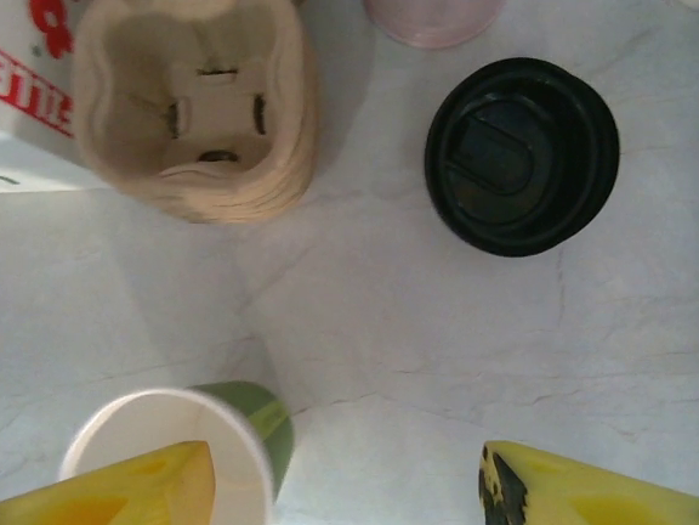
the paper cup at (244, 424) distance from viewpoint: 18.6 centimeters
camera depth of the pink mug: 26.5 centimeters
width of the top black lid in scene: 9.7 centimeters
